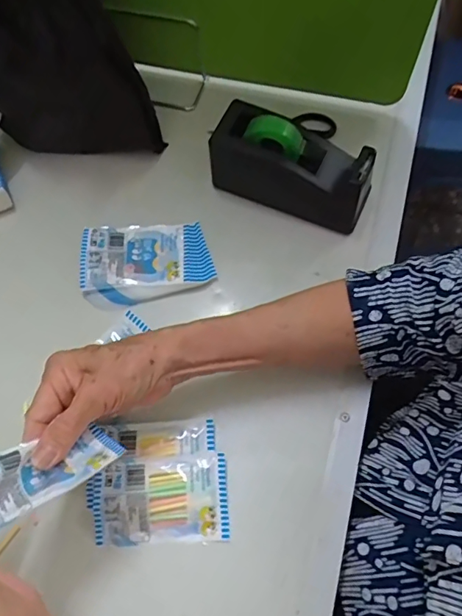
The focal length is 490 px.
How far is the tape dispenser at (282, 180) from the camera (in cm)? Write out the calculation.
Opposite edges: (209, 137), (368, 195)
Actual span ~ 16.1 cm
Apparent span = sqrt((368 - 209)**2 + (195 - 137)**2) = 169 px
Depth = focal length * actual span / apparent span = 490 * 16.1 / 169 = 46.7 cm
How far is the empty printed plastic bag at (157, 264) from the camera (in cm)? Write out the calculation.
Opposite edges: (79, 268), (213, 262)
Actual span ~ 13.0 cm
Apparent span = sqrt((213 - 79)**2 + (268 - 262)**2) = 134 px
Depth = focal length * actual span / apparent span = 490 * 13.0 / 134 = 47.5 cm
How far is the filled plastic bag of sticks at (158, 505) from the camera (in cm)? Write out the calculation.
Opposite edges: (86, 503), (228, 497)
Actual span ~ 11.3 cm
Apparent span = sqrt((228 - 86)**2 + (503 - 497)**2) = 142 px
Depth = focal length * actual span / apparent span = 490 * 11.3 / 142 = 39.0 cm
